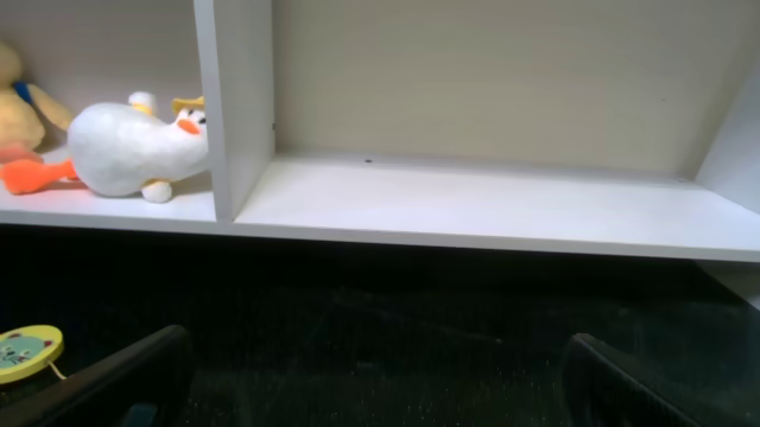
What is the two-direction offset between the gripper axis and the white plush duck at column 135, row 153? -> 7.9 inches left, then 1.2 inches down.
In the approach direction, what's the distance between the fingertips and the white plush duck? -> 8.9 inches.
